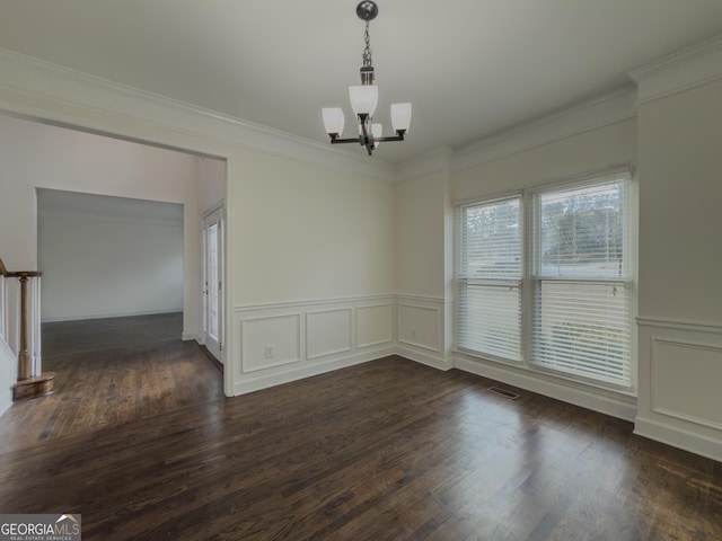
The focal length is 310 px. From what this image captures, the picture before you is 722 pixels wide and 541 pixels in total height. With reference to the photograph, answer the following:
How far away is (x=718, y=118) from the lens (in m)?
2.13

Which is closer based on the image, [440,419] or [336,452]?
[336,452]

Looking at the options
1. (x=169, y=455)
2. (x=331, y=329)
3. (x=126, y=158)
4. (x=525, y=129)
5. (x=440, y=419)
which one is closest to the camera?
(x=169, y=455)

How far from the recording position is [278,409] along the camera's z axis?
2.93 meters

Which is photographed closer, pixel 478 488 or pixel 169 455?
pixel 478 488

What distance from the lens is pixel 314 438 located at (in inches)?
95.6

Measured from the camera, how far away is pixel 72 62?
2.29 metres

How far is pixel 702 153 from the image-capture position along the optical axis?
2.17 m

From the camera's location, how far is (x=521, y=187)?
3375 mm

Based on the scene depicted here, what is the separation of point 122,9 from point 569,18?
2.69m

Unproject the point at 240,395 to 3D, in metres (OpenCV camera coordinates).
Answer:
(-1.28, 1.32, 3.26)

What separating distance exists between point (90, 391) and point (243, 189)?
108 inches

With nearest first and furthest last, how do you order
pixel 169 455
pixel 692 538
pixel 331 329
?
pixel 692 538, pixel 169 455, pixel 331 329

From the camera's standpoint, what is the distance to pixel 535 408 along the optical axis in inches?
114

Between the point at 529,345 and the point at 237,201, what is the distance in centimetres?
352

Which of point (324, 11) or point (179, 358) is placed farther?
point (179, 358)

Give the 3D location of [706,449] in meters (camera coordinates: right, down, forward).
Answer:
(2.42, 1.25, 2.15)

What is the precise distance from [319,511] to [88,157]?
19.9ft

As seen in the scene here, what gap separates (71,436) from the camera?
95.9 inches

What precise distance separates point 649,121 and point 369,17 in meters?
2.30

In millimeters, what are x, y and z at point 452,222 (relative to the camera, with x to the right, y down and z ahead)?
(1219, -636, 4070)

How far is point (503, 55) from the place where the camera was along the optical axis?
2.22 metres

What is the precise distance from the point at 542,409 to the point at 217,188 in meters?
4.85
